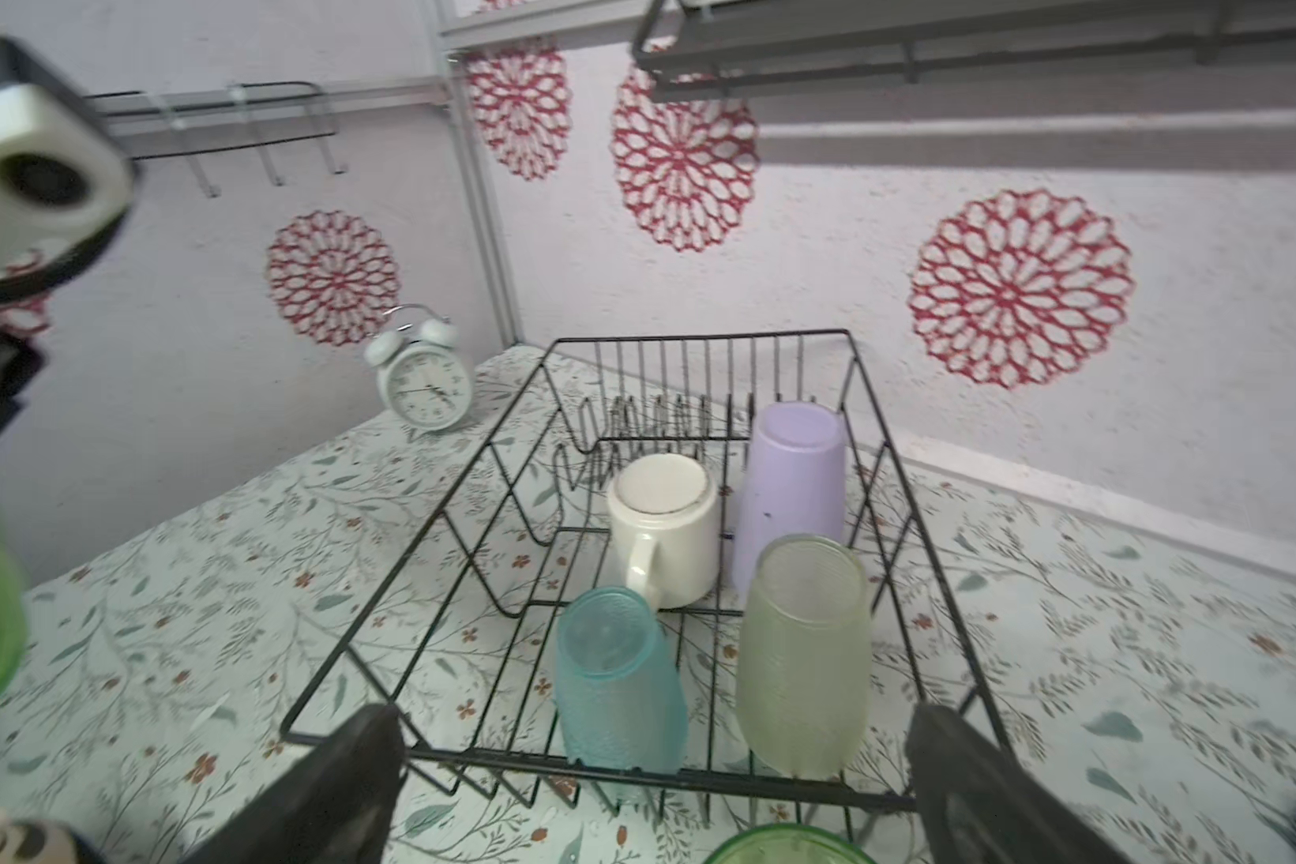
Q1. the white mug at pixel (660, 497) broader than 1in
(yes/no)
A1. Yes.

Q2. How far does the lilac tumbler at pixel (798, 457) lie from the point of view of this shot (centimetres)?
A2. 33.5cm.

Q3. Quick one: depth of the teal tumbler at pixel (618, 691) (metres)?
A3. 0.262m.

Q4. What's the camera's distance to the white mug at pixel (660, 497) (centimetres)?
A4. 38.1cm.

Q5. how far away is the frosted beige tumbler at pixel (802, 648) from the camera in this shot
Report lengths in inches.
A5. 10.2in.

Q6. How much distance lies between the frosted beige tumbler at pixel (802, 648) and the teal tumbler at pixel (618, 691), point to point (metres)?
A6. 0.092m.

